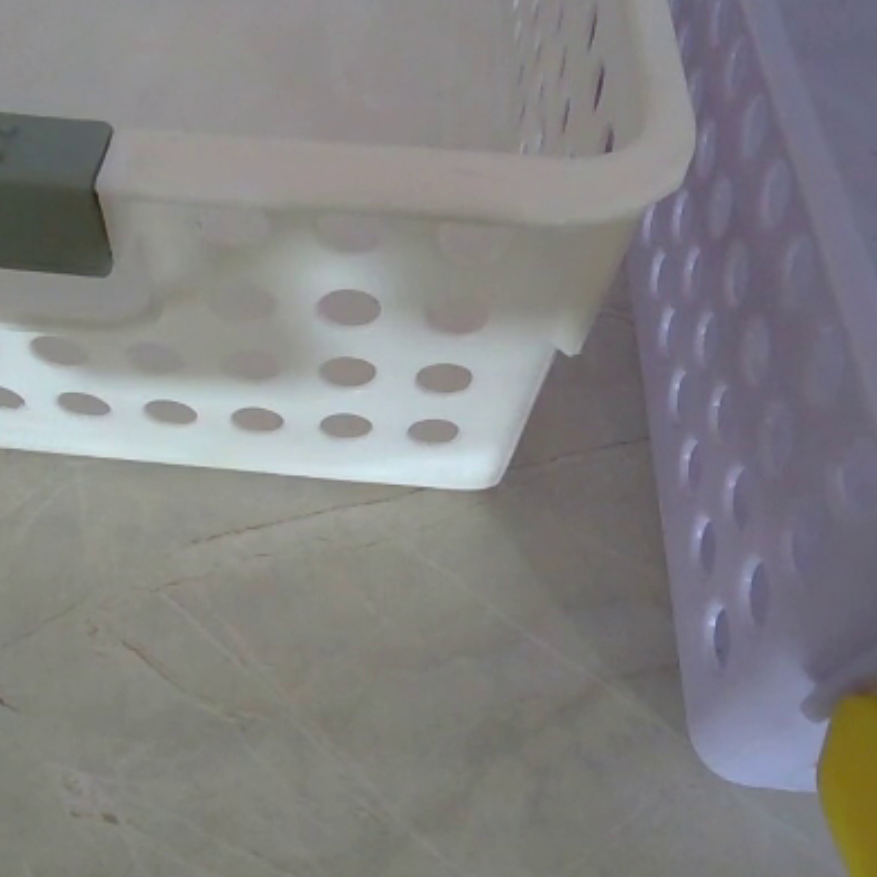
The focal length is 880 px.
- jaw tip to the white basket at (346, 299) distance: 2 inches
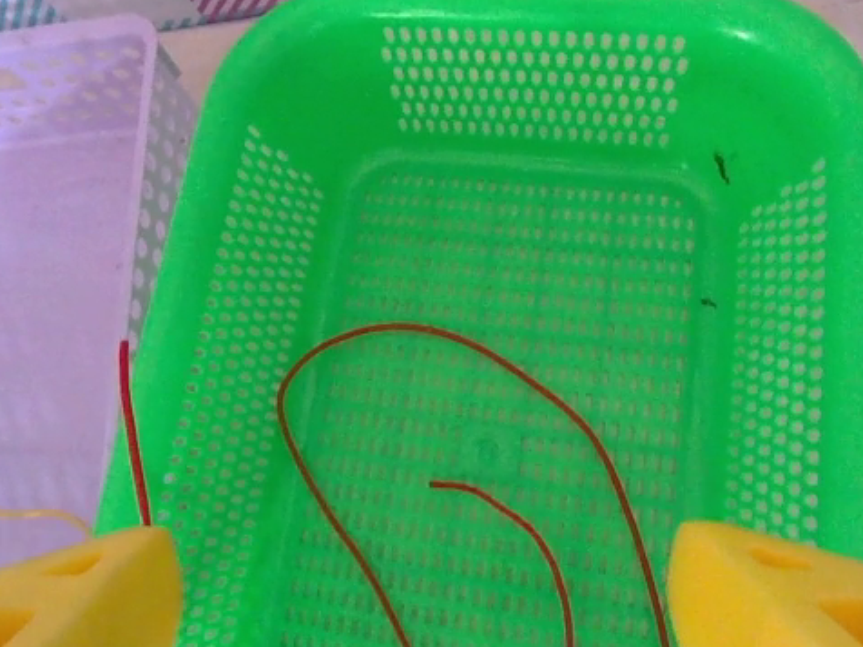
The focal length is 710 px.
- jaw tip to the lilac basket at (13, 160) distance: 17 inches
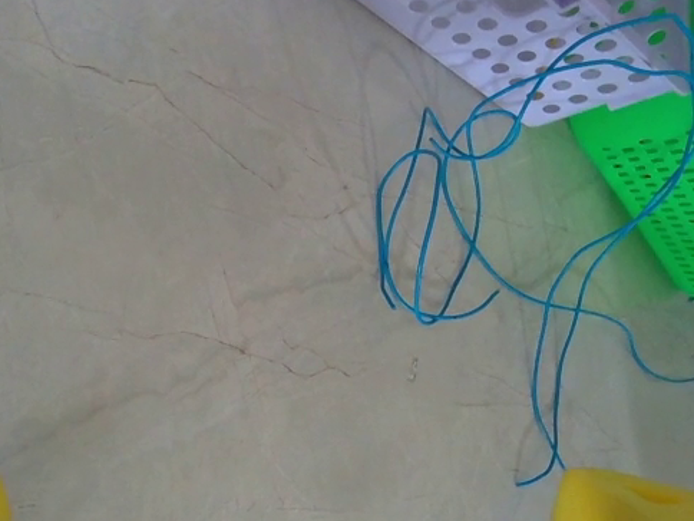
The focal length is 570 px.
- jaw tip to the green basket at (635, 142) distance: 13 inches
